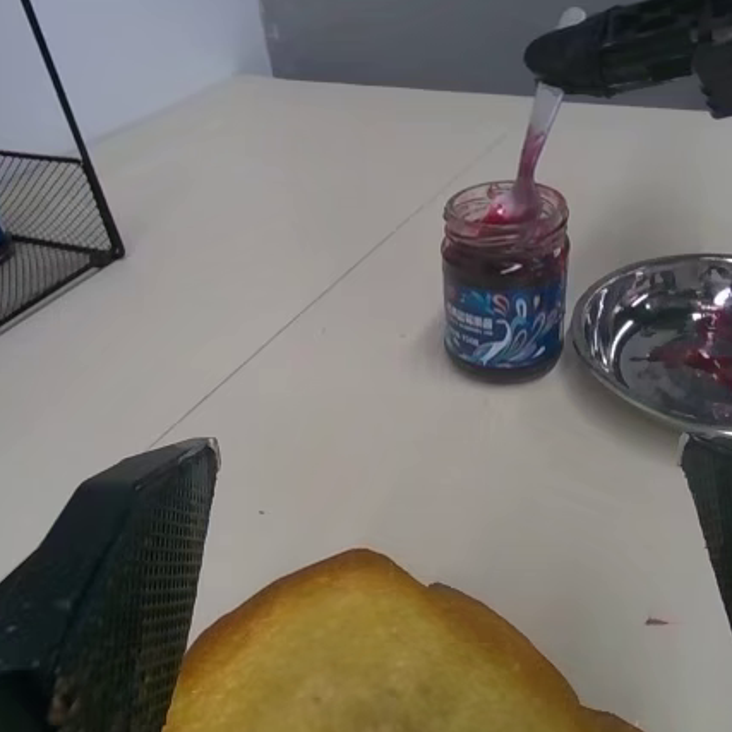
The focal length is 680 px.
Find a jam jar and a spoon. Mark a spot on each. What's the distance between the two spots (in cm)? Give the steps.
Jam jar: at (508, 300), depth ≈ 28.5 cm
Spoon: at (535, 143), depth ≈ 28.6 cm
Difference across the image ≈ 6.8 cm
Depth difference = 28.6 - 28.5 = 0.1 cm
Distance = √(difference across the image² + depth difference²) = √(6.8² + 0.1²) = 6.8 cm
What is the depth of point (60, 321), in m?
0.411
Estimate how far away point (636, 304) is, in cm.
33.3
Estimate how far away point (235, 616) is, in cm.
21.9
